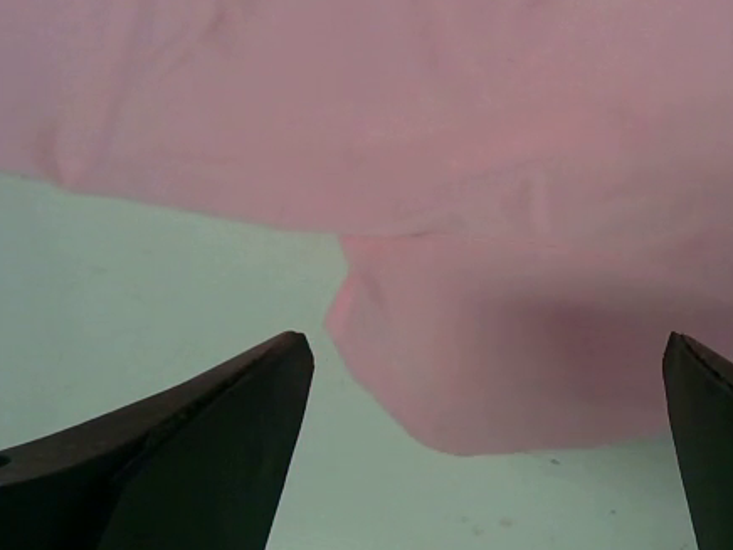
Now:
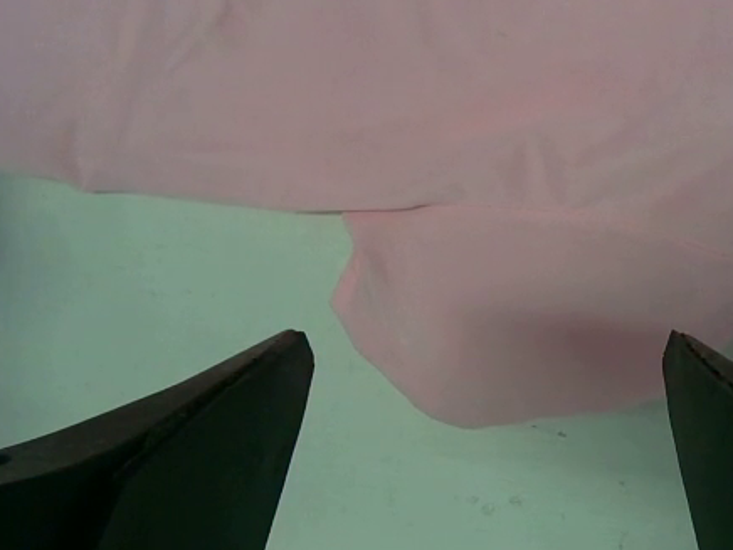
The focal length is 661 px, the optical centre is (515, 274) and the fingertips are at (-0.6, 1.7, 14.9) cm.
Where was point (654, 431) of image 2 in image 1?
[649, 463]
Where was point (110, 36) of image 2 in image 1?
[96, 35]
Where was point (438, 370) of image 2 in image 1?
[432, 396]
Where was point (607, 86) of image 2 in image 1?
[619, 121]
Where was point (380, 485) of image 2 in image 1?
[369, 502]
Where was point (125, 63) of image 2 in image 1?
[112, 64]
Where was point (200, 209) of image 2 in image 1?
[190, 219]
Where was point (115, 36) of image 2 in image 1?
[101, 36]
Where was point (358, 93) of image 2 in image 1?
[358, 112]
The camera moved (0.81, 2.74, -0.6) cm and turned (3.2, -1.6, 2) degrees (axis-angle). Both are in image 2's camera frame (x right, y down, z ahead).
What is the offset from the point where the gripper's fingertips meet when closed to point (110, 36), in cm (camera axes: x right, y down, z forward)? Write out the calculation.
Match in image 1: (96, 35)
Lens distortion: small
Without the rotation = (96, 35) rotated by (-3.2, 1.6, -2) degrees = (121, 93)
Disparity in y = 93 − 36 = 57 px
Pixels from centre = 93 − 274 = -181 px
Depth = (focal length × move down − pixels from centre × move ahead) / disparity = (661 × 2.74 − (-181) × (-0.6)) / 57 = (1811.14 − 108.6) / 57 = 1702.54 / 57 = 29.9 cm
Right of the camera ≈ -18.6 cm
Down from the camera ≈ -10.9 cm
Offset = (right, down, depth) − fingertips = (-18.6, -10.9, 29.9) − (-0.6, 1.7, 14.9) = (-18.0, -12.6, 15.0) cm
Between the fingers? no
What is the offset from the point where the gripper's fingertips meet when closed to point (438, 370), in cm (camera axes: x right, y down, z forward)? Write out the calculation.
Match in image 1: (432, 396)
Lens distortion: small
Without the rotation = (432, 396) rotated by (-3.2, 1.6, -2) degrees = (455, 437)
Disparity in y = 437 − 370 = 67 px
Pixels from centre = 437 − 274 = 163 px
Depth = (focal length × move down − pixels from centre × move ahead) / disparity = (661 × 2.74 − 163 × (-0.6)) / 67 = (1811.14 − (-97.8)) / 67 = 1908.94 / 67 = 28.5 cm
Right of the camera = (x − centre x) × depth / focal length = (438 − 515) × 28.5 / 661 = -3.3 cm
Down from the camera = (y − centre y) × depth / focal length = (370 − 274) × 28.5 / 661 = 4.1 cm
Offset = (right, down, depth) − fingertips = (-3.3, 4.1, 28.5) − (-0.6, 1.7, 14.9) = (-2.7, 2.4, 13.6) cm
Between the fingers? no
